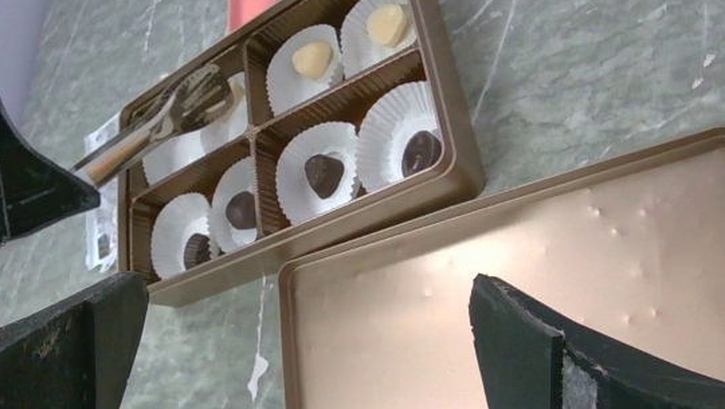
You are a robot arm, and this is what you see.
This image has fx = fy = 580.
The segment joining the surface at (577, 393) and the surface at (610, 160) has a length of 28.9 cm.
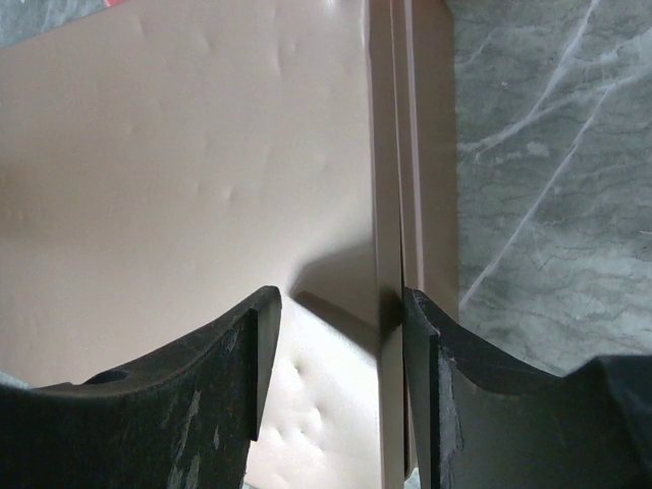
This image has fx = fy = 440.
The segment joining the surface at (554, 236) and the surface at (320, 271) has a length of 10.2 cm.
